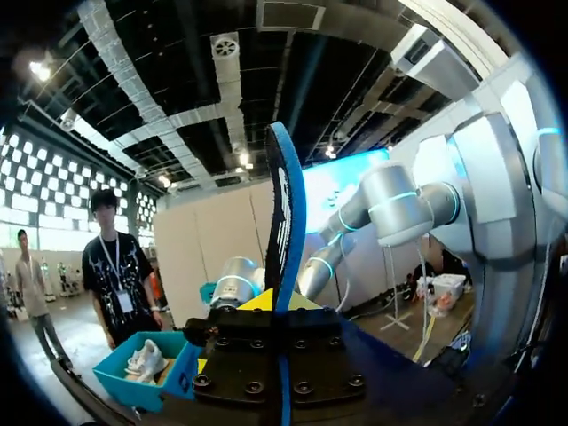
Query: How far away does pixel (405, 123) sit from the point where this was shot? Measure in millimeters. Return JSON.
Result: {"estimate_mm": 6082}
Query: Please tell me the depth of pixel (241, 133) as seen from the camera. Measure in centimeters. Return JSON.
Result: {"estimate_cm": 576.6}
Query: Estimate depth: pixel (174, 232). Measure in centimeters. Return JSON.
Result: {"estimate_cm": 219.6}
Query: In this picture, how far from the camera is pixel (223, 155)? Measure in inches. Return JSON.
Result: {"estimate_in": 266.6}
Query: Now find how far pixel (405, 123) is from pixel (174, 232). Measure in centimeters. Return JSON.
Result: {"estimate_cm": 884.4}
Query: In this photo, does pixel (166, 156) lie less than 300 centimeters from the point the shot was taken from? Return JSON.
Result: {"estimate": false}
